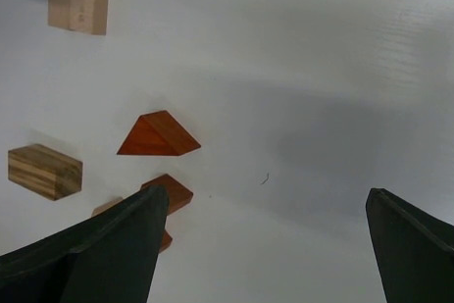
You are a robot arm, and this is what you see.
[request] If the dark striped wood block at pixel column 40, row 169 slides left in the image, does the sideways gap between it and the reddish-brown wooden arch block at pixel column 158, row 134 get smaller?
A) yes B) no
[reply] B) no
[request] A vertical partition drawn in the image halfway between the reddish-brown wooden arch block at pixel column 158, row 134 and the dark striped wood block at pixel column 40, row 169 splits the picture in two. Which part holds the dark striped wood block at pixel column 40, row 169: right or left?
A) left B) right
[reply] A) left
